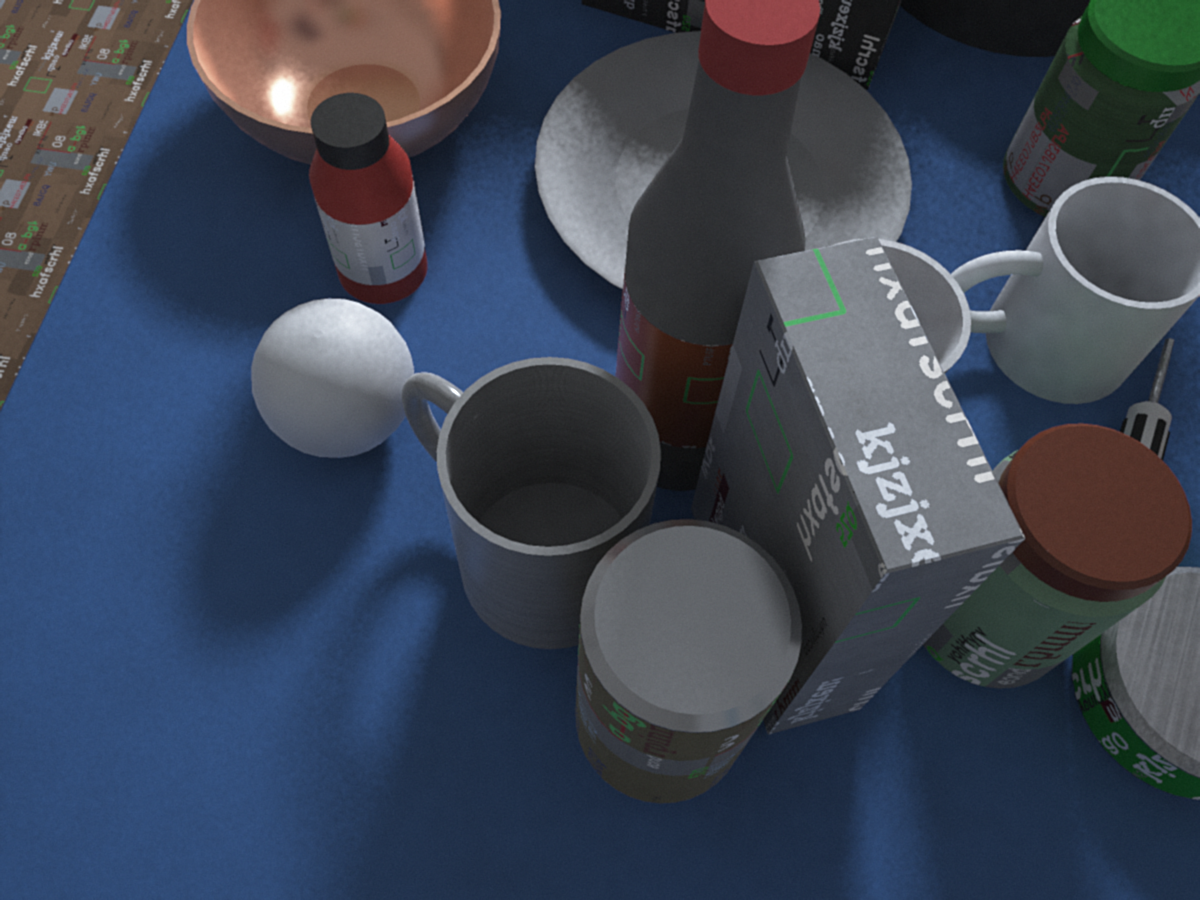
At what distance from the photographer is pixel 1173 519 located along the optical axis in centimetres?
34.8

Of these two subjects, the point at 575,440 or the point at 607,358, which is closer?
the point at 575,440

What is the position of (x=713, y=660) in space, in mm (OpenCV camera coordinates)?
(33, 61, 311)

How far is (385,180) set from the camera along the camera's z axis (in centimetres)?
45.1

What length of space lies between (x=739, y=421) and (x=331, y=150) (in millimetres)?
202

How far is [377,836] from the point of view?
0.40 metres

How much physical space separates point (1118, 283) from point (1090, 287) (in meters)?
0.09

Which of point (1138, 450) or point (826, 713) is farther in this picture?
point (826, 713)

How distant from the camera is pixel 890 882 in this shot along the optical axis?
399mm

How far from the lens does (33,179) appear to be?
1371 millimetres

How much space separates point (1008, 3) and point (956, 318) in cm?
25.6

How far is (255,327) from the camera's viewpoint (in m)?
0.50

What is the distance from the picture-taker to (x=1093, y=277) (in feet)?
1.69

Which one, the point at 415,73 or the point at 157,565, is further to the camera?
the point at 415,73

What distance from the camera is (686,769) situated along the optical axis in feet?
1.15

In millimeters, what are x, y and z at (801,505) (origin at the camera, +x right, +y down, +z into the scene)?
(60, 17, 322)

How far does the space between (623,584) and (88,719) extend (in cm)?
23.6
